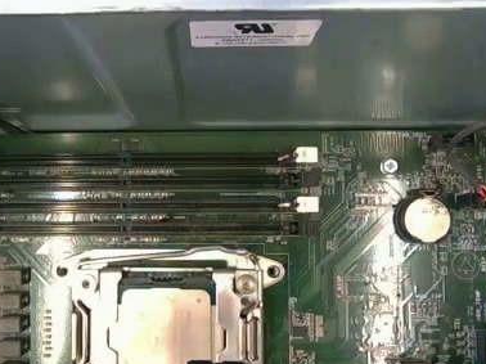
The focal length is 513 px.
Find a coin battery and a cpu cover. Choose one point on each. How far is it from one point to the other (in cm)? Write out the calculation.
Coin battery: pixel (423, 218), depth ~ 22.0 cm
Cpu cover: pixel (165, 334), depth ~ 21.7 cm
Difference in the image plane ~ 12.2 cm
Depth difference = 22.0 - 21.7 = 0.3 cm
Distance = sqrt(difference in the image plane**2 + depth difference**2) = sqrt(12.2**2 + 0.3**2) = 12.2 cm
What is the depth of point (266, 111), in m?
0.197
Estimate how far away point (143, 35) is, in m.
0.123
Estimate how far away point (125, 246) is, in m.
0.228
